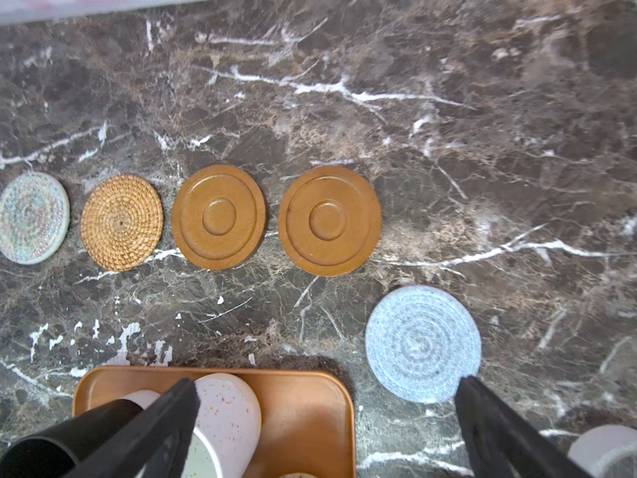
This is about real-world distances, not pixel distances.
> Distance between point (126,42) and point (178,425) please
44.3 cm.
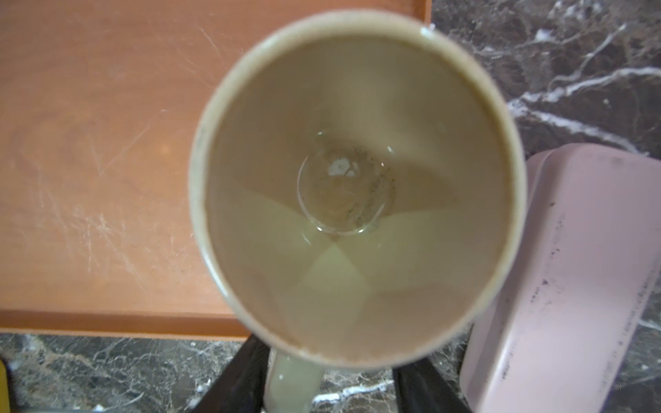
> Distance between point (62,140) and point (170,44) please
8.8 cm.
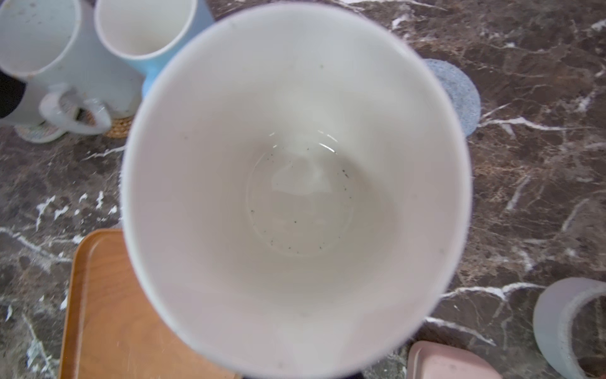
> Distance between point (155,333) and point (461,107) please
41.5 cm.
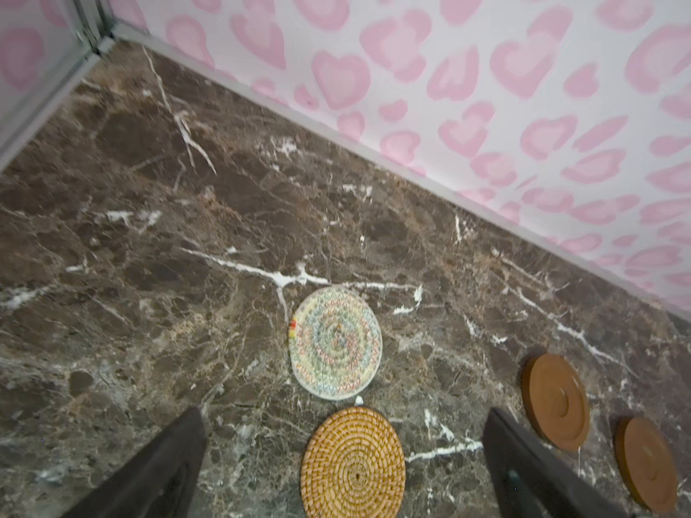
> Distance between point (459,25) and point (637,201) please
36.7 cm.
